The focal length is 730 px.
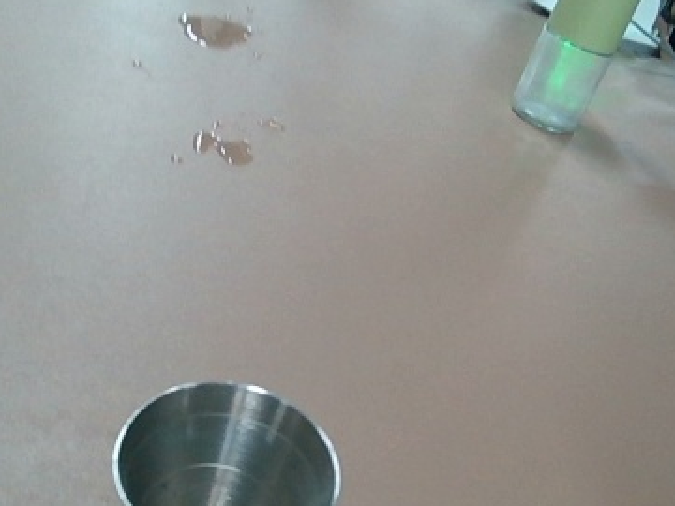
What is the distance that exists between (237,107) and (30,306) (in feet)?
0.907

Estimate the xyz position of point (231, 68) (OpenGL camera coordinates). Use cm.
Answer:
(-8.8, 15.4, -63.1)

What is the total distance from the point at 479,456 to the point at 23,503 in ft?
0.649

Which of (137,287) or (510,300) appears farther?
(510,300)

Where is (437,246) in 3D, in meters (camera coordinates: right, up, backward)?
(0.067, 0.004, -0.486)

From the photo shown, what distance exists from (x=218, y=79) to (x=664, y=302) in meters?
0.385

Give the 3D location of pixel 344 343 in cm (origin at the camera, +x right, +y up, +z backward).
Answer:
(0.4, -4.8, -37.9)

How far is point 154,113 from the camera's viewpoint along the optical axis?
1.733ft

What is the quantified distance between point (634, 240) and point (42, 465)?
1.561 ft

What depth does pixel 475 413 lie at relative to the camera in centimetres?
36.2

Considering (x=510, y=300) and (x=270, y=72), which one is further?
(x=270, y=72)

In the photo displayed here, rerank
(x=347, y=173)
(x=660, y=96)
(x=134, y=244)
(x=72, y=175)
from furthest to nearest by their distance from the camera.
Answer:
(x=660, y=96) → (x=347, y=173) → (x=72, y=175) → (x=134, y=244)

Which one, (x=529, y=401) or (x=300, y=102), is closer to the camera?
(x=529, y=401)

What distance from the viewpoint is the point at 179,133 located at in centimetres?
51.2

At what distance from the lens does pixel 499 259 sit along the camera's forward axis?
495mm

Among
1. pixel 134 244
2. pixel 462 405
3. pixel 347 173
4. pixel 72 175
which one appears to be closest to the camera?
pixel 462 405

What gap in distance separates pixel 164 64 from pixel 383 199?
21.8cm

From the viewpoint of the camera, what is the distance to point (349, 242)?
0.461m

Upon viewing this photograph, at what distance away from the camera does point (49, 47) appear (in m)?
0.564

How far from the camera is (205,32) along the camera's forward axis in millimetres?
680

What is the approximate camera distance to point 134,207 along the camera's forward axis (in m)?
0.427

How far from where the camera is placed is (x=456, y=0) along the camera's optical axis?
3.440 feet

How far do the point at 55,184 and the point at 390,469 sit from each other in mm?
252
